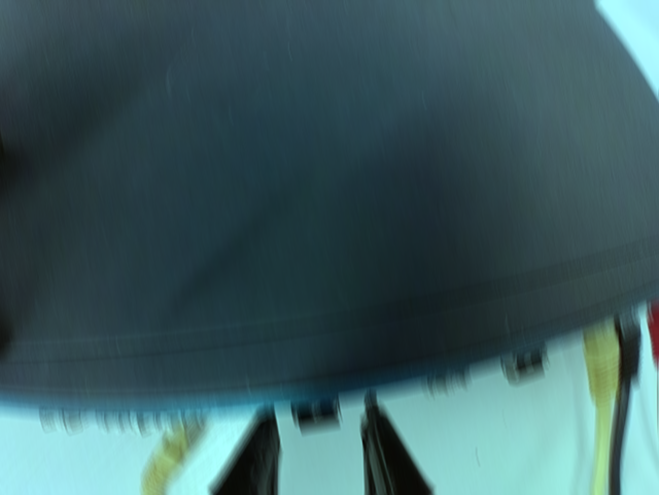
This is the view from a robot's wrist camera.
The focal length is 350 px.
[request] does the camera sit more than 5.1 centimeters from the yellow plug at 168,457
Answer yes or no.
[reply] Yes
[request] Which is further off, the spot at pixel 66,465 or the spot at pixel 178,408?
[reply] The more distant is the spot at pixel 66,465.
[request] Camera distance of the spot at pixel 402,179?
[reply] It's roughly 10.1 centimeters from the lens.
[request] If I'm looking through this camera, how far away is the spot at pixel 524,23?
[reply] 12.0 centimeters, roughly.
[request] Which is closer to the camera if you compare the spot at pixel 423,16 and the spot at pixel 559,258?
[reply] Looks like the spot at pixel 559,258.
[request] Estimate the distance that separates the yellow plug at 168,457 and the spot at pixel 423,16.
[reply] Just about 19.9 centimeters.
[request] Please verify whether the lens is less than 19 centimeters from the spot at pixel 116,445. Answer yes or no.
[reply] Yes
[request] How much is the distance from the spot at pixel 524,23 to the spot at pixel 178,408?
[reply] Roughly 19.9 centimeters in a straight line.
